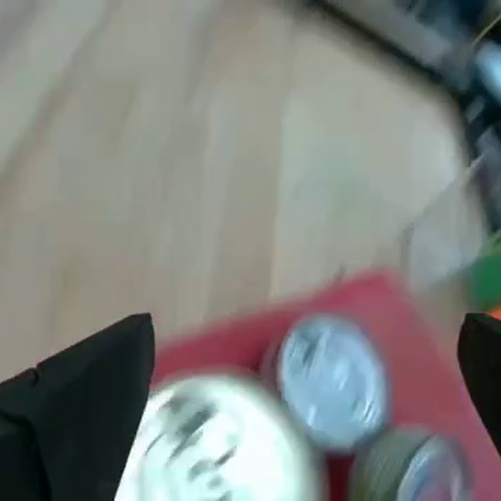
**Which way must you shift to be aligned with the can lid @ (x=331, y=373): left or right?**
right

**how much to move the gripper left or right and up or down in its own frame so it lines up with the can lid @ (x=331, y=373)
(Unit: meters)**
right: 0.032 m / down: 0.113 m

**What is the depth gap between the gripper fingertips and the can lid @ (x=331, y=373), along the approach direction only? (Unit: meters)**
0.140 m

